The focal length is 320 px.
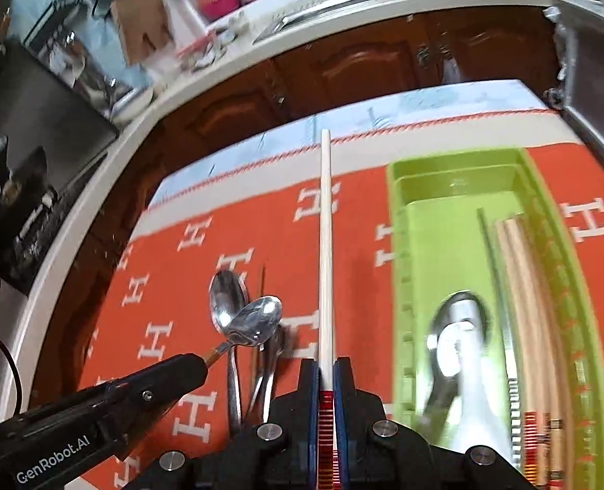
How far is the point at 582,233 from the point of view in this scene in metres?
0.179

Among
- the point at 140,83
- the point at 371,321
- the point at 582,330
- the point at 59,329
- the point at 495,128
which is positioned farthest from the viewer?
the point at 140,83

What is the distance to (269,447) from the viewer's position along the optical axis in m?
0.064

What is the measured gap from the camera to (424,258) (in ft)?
0.756

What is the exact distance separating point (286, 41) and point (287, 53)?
3.2 centimetres

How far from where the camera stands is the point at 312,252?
284mm

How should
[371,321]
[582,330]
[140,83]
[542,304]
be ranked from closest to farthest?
1. [582,330]
2. [542,304]
3. [371,321]
4. [140,83]

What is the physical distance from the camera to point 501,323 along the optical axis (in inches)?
6.76

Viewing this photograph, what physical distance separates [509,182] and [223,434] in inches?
12.47

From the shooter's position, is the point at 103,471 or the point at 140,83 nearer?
the point at 103,471

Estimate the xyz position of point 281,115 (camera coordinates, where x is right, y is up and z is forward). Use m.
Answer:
(-0.055, 0.335, 0.759)

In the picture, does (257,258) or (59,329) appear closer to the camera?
(257,258)

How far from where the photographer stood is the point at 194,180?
0.509 metres

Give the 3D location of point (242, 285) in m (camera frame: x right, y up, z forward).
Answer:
(-0.053, -0.035, 0.275)

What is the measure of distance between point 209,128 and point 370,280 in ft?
2.362

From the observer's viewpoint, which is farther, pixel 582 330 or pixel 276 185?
pixel 276 185

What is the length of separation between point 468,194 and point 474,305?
113mm

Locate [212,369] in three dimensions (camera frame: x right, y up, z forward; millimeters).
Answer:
(-79, -106, 251)

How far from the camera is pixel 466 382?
5.73 inches

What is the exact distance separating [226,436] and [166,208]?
0.389 meters

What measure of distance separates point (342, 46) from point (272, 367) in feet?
2.271

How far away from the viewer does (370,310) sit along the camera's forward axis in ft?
0.736

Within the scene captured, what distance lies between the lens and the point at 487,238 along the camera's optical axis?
0.215 m
